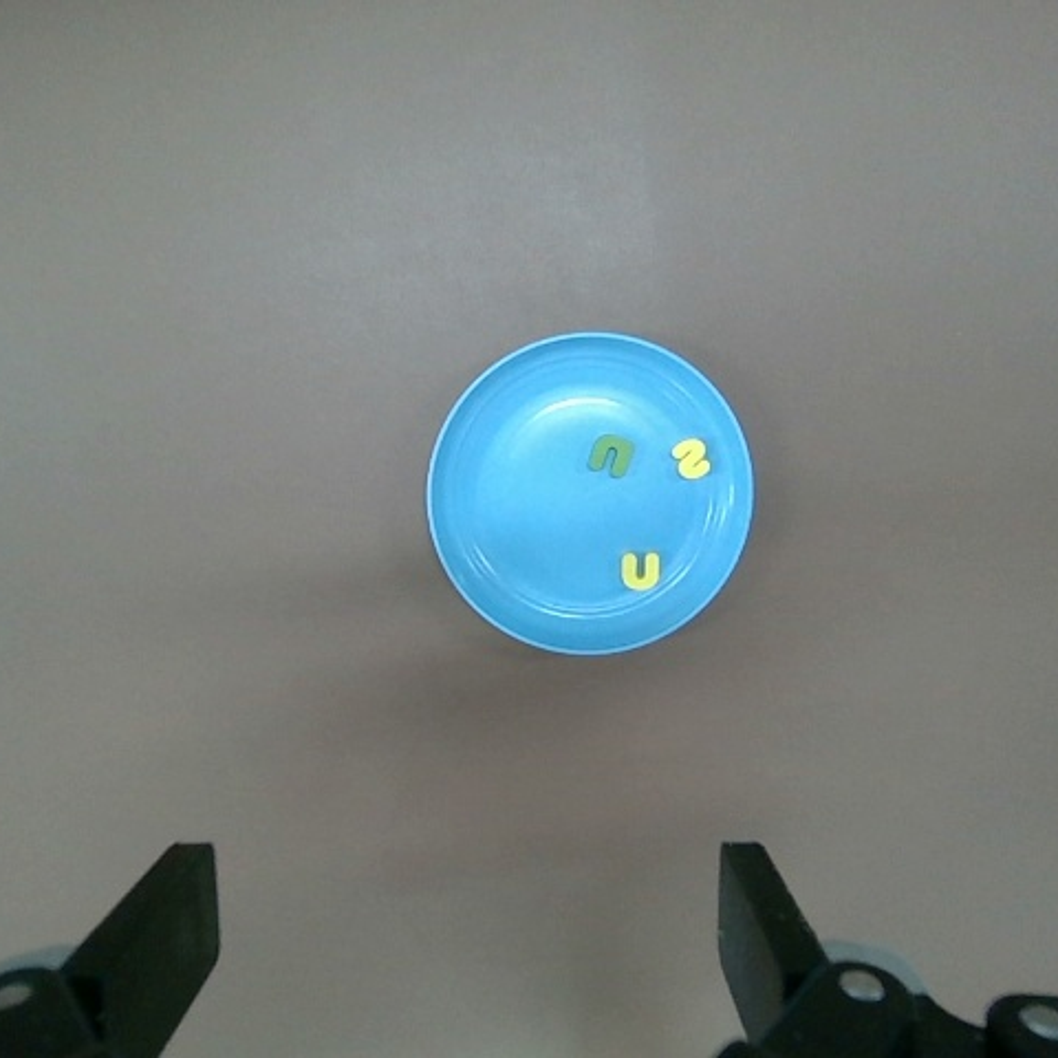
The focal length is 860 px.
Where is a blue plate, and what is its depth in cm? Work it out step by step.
Location: (589, 468)
Edge pixels: (428, 493), (752, 493)
Apparent size = 752 - 428 = 324 px
True size: about 19.7 cm
Distance = focal length * true size / apparent size = 860 * 19.7 / 324 = 52.3 cm
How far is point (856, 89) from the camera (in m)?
0.498
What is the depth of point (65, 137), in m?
0.496
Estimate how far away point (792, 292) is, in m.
0.520
